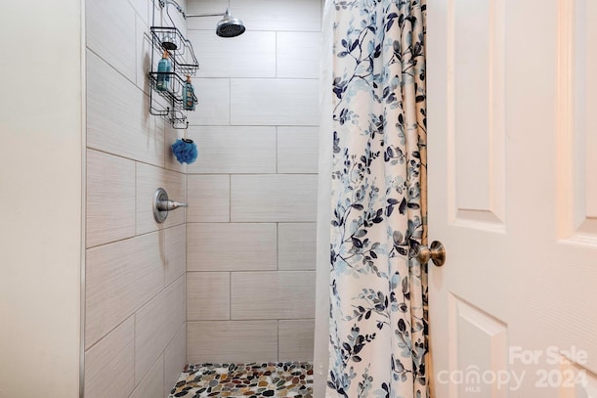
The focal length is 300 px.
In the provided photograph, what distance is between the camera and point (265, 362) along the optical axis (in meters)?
1.70

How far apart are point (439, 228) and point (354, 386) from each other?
0.54 metres

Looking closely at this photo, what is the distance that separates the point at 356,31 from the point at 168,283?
4.36ft

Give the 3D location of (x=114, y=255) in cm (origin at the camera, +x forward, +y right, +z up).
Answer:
(93, -57, -18)

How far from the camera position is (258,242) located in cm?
170

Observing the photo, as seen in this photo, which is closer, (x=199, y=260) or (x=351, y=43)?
(x=351, y=43)

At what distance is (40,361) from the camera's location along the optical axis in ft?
2.49

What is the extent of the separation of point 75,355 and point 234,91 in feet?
4.55

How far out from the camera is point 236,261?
1.70 meters

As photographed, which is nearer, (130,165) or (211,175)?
(130,165)

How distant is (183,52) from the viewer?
1542 millimetres

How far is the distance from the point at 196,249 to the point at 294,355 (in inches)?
32.4

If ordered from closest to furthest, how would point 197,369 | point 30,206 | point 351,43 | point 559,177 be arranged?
point 559,177 → point 30,206 → point 351,43 → point 197,369

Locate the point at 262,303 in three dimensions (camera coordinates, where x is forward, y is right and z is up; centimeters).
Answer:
(170, -21, -60)

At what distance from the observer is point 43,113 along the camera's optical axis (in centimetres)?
75

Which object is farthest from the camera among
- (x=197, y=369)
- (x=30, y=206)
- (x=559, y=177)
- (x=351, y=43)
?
(x=197, y=369)

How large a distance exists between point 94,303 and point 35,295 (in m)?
0.13

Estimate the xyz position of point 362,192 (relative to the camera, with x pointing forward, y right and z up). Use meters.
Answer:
(0.91, 0.20, 0.02)

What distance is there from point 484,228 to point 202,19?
1.78 m

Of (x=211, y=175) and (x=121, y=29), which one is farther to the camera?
(x=211, y=175)

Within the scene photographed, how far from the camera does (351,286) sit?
905 mm

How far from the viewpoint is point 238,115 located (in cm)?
169

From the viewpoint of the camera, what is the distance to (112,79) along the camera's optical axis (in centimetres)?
91
